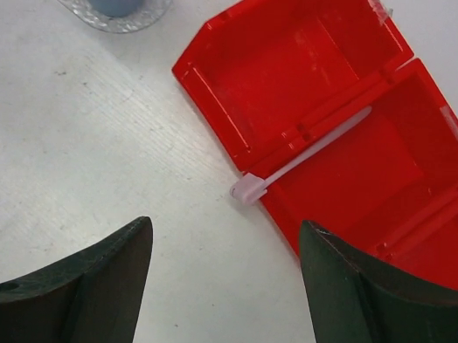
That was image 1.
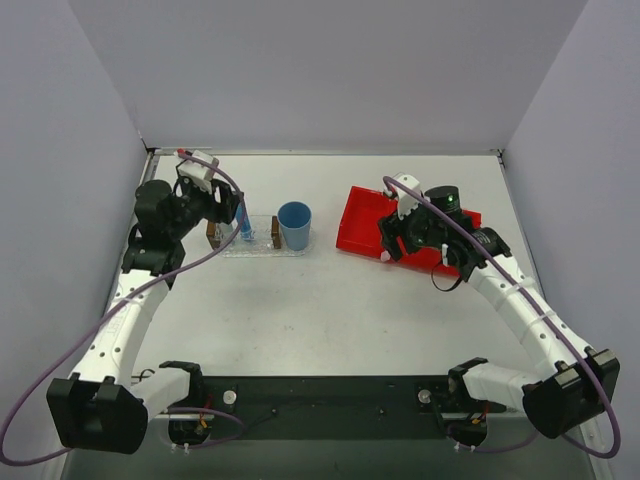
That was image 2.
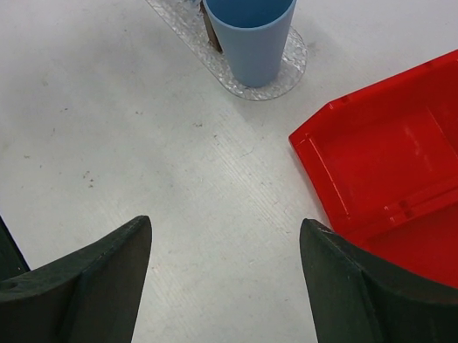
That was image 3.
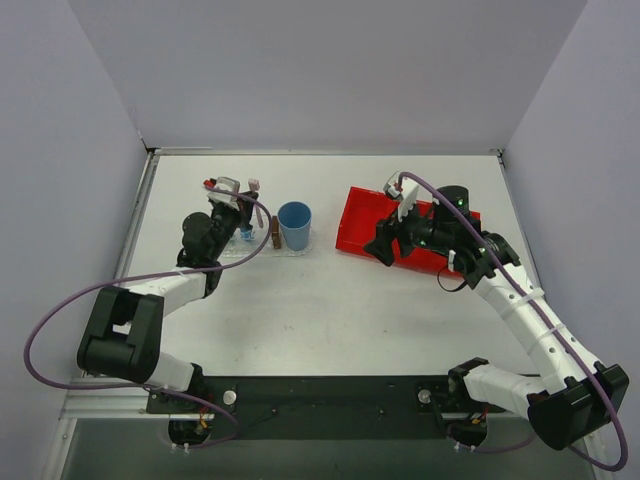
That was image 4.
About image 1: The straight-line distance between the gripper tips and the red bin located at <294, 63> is 26.9 cm.
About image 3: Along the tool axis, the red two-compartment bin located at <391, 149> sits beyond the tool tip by 20.2 cm.
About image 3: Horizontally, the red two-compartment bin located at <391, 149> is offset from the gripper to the right.
